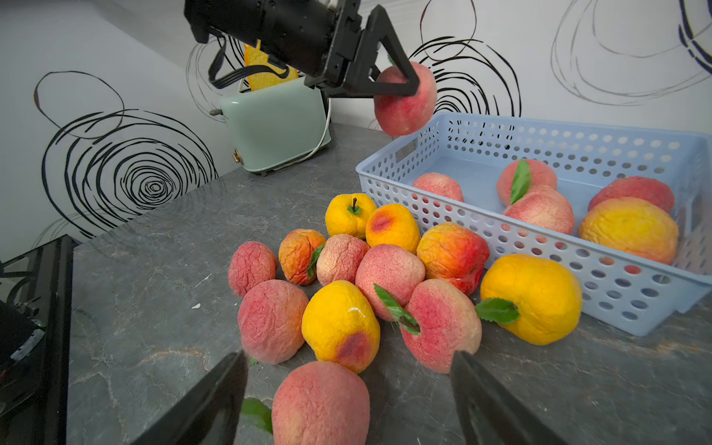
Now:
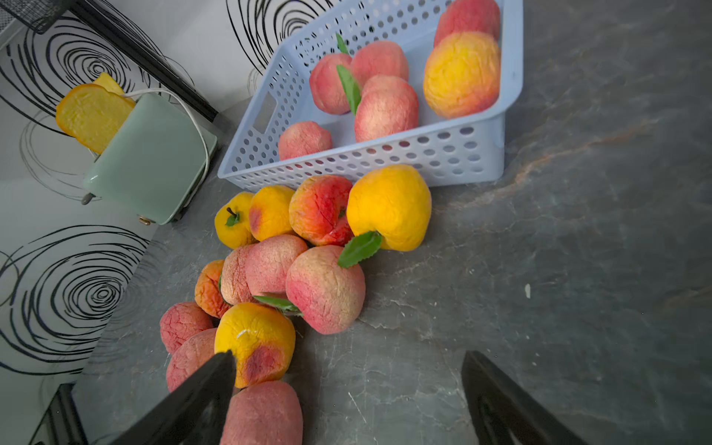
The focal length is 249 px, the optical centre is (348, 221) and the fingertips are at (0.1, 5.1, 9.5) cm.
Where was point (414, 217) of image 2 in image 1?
[572, 317]
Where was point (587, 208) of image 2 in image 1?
out of view
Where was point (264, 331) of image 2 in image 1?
[369, 322]
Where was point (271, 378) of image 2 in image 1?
[352, 369]
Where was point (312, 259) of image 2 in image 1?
[454, 290]
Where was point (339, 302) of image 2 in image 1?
[468, 344]
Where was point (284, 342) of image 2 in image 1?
[376, 345]
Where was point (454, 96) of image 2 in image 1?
[624, 244]
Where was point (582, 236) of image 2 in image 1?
out of view
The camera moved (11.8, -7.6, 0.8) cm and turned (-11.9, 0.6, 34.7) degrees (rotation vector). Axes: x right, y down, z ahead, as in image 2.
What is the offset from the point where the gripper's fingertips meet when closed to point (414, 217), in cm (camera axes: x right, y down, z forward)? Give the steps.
Match in image 1: (572, 317)
Lens distortion: small
Without the rotation = (572, 317) rotated by (11.9, -0.6, -34.7) degrees = (567, 125)
Parallax in x = 567 − 414 = 153 px
Pixels from centre = 567 − 348 = 219 px
Depth = (focal length × move right − pixels from centre × move ahead) ÷ parallax = (249 × 11.8 − 219 × 0.8) ÷ 153 = (2938.2 − 175.2) ÷ 153 = 2763 ÷ 153 = 18.1 cm
Right of the camera = (x − centre x) × depth ÷ focal length = (414 − 348) × 18.1 ÷ 249 = 4.8 cm
Down from the camera = (y − centre y) × depth ÷ focal length = (217 − 221) × 18.1 ÷ 249 = -0.3 cm
From the fingertips = (right, down, depth) − fingertips = (4.8, -0.3, 18.1) − (0.1, 5.1, 9.5) = (4.7, -5.4, 8.6) cm
Between the fingers? no
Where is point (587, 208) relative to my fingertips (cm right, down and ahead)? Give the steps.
Match in image 1: out of view, so can't triangulate
Depth ≈ 17.0 cm
Right of the camera = (x − centre x) × depth ÷ focal length = (587 − 348) × 17.0 ÷ 249 = 16.3 cm
Down from the camera = (y − centre y) × depth ÷ focal length = (208 − 221) × 17.0 ÷ 249 = -0.9 cm
From the fingertips = (right, down, depth) − fingertips = (16.3, -0.9, 17.0) − (0.1, 5.1, 9.5) = (16.2, -6.0, 7.5) cm
Between the fingers? no
